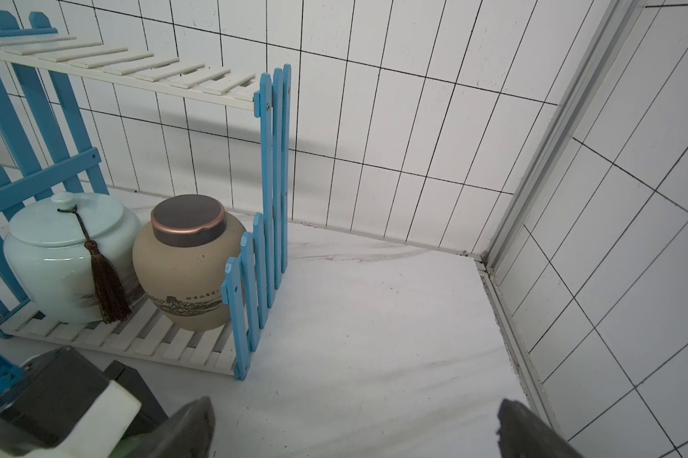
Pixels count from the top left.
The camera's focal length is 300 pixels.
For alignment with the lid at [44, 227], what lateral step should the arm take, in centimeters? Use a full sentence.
To line the gripper up with the lid at [44, 227], it needs to move 32.4 cm to the left.
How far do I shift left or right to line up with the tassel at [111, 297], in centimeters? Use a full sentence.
The arm's lateral step to align the jaws with the tassel is 27.5 cm to the left.
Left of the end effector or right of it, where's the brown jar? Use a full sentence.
To reach the brown jar, the hand has to go left.
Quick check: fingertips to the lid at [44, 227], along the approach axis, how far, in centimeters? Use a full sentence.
Along the gripper's pointing direction, the lid at [44, 227] lies ahead of the fingertips by 21.8 cm.
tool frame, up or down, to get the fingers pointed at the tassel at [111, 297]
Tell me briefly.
It's down.
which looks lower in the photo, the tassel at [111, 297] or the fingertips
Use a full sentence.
In the photo, the fingertips appear lower than the tassel at [111, 297].
